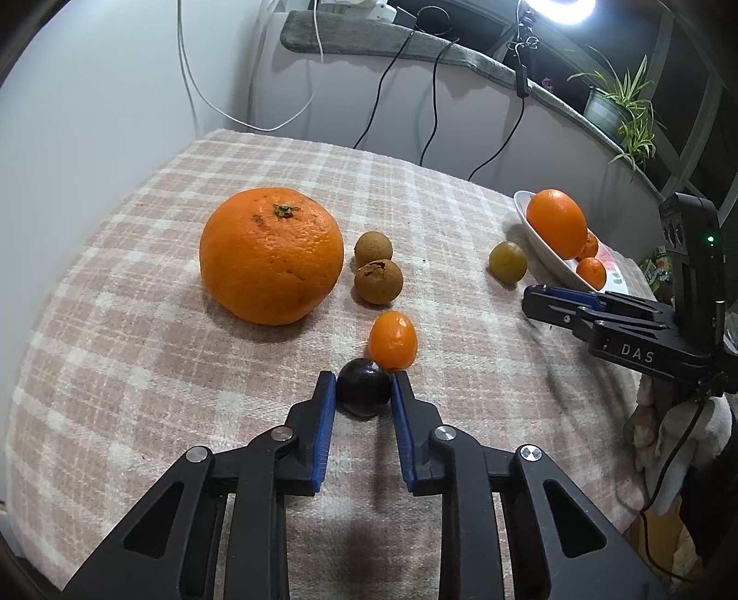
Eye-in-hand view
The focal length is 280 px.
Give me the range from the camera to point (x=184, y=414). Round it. About 10 cm
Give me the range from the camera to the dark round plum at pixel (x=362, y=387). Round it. About 11 cm
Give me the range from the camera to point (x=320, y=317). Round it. About 15 cm
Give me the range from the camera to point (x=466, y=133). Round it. About 43 cm
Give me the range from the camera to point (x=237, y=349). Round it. About 12 cm
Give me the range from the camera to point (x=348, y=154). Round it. About 29 cm
